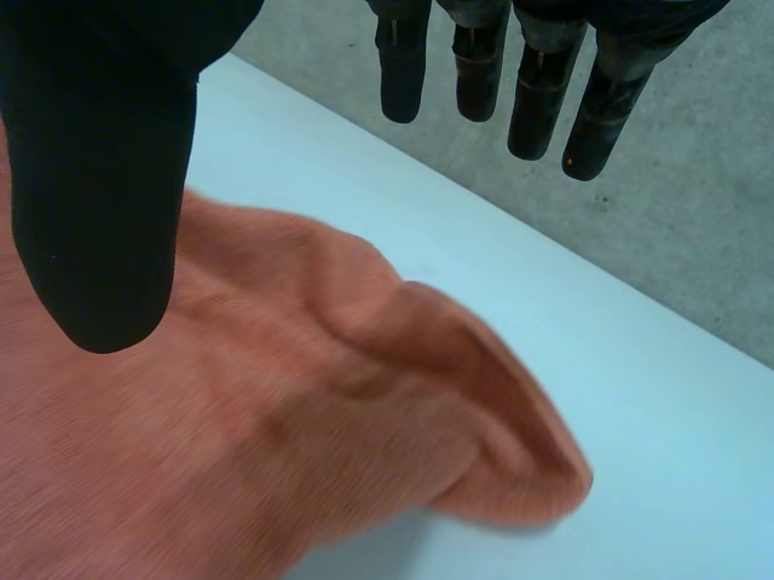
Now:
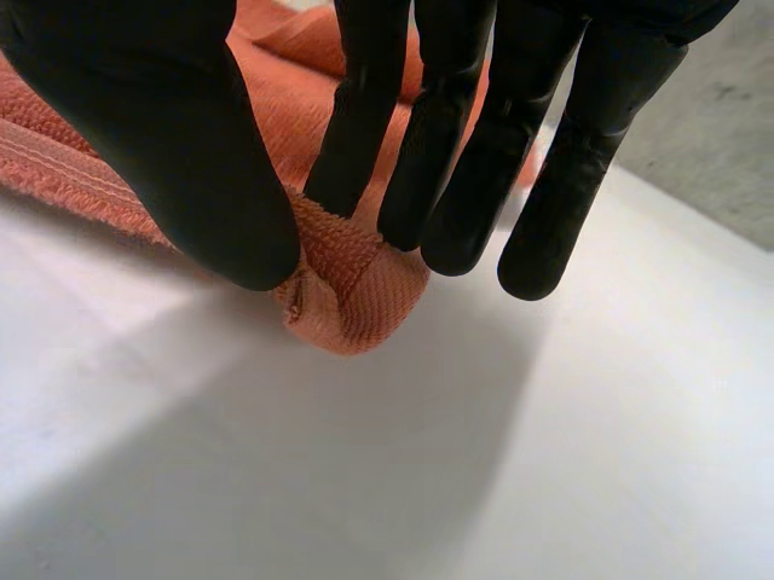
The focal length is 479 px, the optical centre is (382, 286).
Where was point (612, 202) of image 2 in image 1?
[689, 379]
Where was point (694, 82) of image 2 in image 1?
[758, 257]
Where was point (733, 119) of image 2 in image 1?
out of view
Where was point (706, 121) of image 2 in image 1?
[770, 290]
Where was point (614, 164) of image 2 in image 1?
[683, 320]
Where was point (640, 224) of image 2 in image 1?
[717, 404]
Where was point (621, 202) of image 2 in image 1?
[696, 377]
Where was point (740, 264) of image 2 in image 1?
out of view
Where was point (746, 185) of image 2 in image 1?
out of view
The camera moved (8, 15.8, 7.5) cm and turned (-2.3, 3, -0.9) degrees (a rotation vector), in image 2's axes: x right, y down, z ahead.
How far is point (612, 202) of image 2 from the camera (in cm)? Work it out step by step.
Same point in image 1: (689, 379)
Lens distortion: small
With the camera's turn undone = (689, 379) rotated by (2.3, -3, 0.9) degrees = (651, 361)
Parallax in y = 361 − 202 = 159 px
Pixels from centre = 361 − 286 = 75 px
Depth = (focal length × move down − pixels from centre × move ahead) / parallax = (479 × 15.8 − 75 × 7.5) / 159 = (7568.2 − 562.5) / 159 = 7005.7 / 159 = 44.1 cm
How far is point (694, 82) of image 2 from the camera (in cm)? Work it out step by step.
Same point in image 1: (758, 257)
Lens distortion: small
With the camera's turn undone = (758, 257) rotated by (2.3, -3, 0.9) degrees = (721, 245)
Parallax in y = 245 − 82 = 163 px
Pixels from centre = 245 − 286 = -41 px
Depth = (focal length × move down − pixels from centre × move ahead) / parallax = (479 × 15.8 − (-41) × 7.5) / 163 = (7568.2 − (-307.5)) / 163 = 7875.7 / 163 = 48.3 cm
